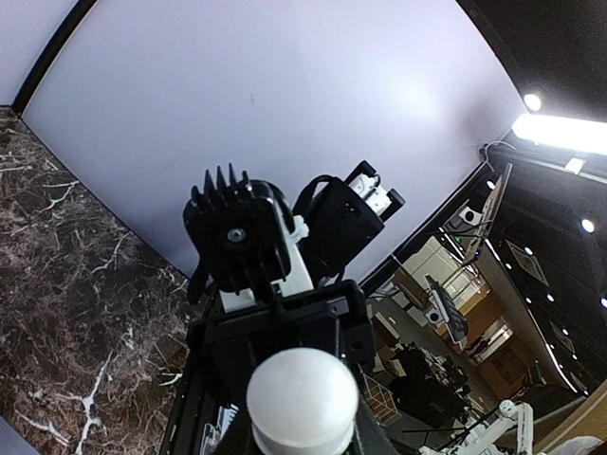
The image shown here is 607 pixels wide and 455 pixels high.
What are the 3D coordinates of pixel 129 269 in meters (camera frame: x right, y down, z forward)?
(-0.321, 0.079, 0.571)

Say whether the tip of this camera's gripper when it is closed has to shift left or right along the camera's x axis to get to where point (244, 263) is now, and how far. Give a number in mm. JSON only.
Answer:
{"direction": "left", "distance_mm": 26}

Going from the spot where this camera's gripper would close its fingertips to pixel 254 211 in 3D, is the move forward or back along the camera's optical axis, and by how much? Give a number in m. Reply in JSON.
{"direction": "forward", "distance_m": 0.036}

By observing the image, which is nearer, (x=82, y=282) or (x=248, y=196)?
(x=248, y=196)

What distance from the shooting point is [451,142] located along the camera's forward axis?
714 mm

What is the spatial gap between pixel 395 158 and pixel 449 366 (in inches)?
145.55

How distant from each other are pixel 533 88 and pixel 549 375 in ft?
14.75

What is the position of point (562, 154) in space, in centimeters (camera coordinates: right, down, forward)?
(49.1, -13.8, 44.7)

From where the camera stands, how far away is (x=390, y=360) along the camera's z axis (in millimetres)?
3261

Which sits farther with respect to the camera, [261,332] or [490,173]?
[490,173]

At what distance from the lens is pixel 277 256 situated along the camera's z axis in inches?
5.83

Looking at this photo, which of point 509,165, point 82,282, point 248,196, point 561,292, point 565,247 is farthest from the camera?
point 561,292

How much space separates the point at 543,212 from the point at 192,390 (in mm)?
4189

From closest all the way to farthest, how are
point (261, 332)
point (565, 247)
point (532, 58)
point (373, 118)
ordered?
point (261, 332)
point (373, 118)
point (532, 58)
point (565, 247)

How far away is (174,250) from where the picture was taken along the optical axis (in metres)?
0.77

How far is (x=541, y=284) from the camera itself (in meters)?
4.11

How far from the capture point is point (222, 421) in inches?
17.88

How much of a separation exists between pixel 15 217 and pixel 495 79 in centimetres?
107.4

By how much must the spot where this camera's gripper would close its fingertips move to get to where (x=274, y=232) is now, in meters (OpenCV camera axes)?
(-0.011, -0.052, 0.045)

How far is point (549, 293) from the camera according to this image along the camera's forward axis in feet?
12.94

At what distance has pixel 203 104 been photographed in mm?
669

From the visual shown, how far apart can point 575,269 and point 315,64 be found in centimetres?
453.4

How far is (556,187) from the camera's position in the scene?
218.5 centimetres

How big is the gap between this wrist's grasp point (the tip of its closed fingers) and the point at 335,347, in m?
0.05

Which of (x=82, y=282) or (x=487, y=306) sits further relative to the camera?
(x=487, y=306)

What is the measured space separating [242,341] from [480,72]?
2.730 feet

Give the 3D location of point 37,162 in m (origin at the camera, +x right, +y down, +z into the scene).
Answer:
(-0.552, -0.142, 0.535)
